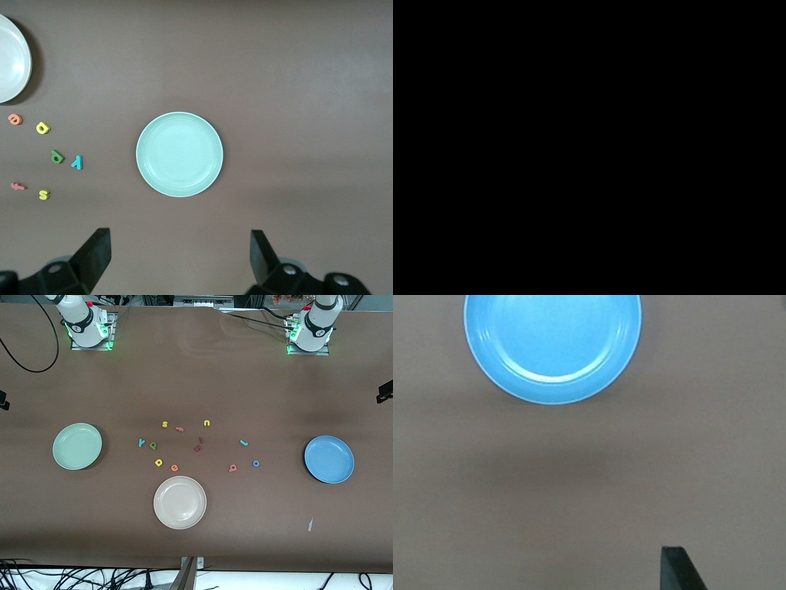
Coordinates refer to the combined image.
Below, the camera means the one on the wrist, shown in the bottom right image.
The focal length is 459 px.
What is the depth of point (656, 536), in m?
0.589
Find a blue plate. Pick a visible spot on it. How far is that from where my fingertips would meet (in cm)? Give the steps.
Where the fingertips would meet: pixel (527, 556), depth ≈ 16.4 cm
Blue plate: pixel (552, 315), depth ≈ 52.8 cm
Forward = object depth - fingertip depth = 52.8 - 16.4 = 36.4 cm
Right of the fingertips ≈ 0.7 cm
Down from the fingertips ≈ -14.1 cm
Straight-line distance = sqrt(forward^2 + right^2 + down^2) = sqrt(36.4^2 + 0.7^2 + (-14.1)^2) = 39.0 cm
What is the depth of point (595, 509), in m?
0.580
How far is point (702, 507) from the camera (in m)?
0.583
